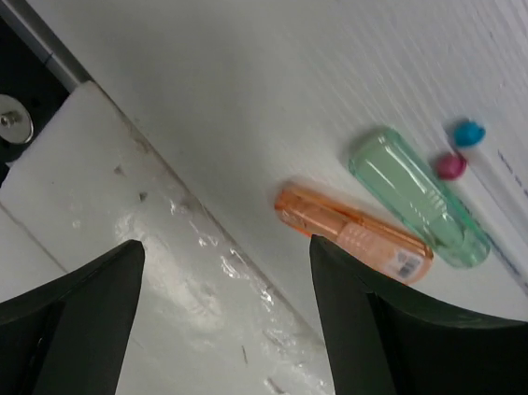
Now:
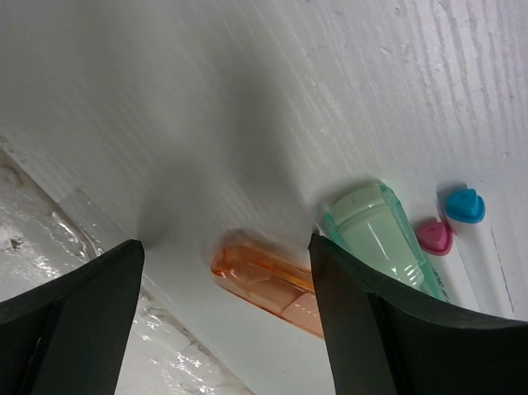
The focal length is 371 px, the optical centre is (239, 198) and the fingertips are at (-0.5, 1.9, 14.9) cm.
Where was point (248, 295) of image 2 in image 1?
[306, 228]
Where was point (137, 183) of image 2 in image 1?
[220, 145]
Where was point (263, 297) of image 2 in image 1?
[318, 227]
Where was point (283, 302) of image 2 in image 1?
[335, 228]
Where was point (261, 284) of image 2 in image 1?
[315, 215]
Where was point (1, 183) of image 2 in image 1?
[135, 152]
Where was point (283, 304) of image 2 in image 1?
[336, 230]
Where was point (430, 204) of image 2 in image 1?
[441, 139]
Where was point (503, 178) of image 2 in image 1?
[503, 108]
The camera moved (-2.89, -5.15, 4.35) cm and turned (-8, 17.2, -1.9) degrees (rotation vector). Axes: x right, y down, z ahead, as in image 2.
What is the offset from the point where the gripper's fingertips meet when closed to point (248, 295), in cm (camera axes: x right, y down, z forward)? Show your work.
Same point in image 1: (306, 228)
Lens distortion: small
With the camera's turn undone = (306, 228) rotated by (8, -17.2, 1.9) degrees = (193, 176)
Parallax in y = 176 - 295 = -119 px
Pixels from centre = 176 - 198 = -22 px
Depth = (focal length * move down - pixels from centre * move ahead) / parallax = (371 * (-5.15) - (-22) * 4.35) / (-119) = (-1910.65 - (-95.7)) / (-119) = -1814.95 / (-119) = 15.3 cm
Right of the camera = (x - centre x) * depth / focal length = (248 - 239) * 15.3 / 371 = 0.4 cm
Down from the camera = (y - centre y) * depth / focal length = (295 - 198) * 15.3 / 371 = 4.0 cm
From the fingertips = (right, down, depth) - fingertips = (0.4, 4.0, 15.3) - (-0.5, 1.9, 14.9) = (0.9, 2.1, 0.4) cm
Between the fingers? maybe
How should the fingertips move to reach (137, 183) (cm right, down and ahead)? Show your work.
Same point in image 1: (220, 145)
Lens distortion: small
With the camera's turn undone = (220, 145) rotated by (8, -17.2, 1.9) degrees = (103, 82)
Parallax in y = 82 - 183 = -101 px
Pixels from centre = 82 - 198 = -116 px
Depth = (focal length * move down - pixels from centre * move ahead) / parallax = (371 * (-5.15) - (-116) * 4.35) / (-101) = (-1910.65 - (-504.6)) / (-101) = -1406.05 / (-101) = 13.9 cm
Right of the camera = (x - centre x) * depth / focal length = (137 - 239) * 13.9 / 371 = -3.8 cm
Down from the camera = (y - centre y) * depth / focal length = (183 - 198) * 13.9 / 371 = -0.6 cm
From the fingertips = (right, down, depth) - fingertips = (-3.8, -0.6, 13.9) - (-0.5, 1.9, 14.9) = (-3.3, -2.5, -1.0) cm
Between the fingers? no
